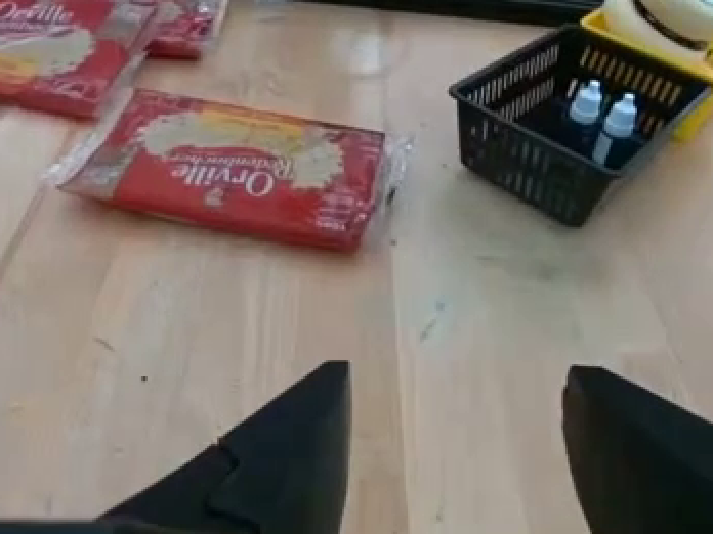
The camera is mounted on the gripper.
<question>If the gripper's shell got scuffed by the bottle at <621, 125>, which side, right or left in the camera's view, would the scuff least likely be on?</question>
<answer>Left</answer>
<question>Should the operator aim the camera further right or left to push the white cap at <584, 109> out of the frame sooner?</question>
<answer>Left</answer>
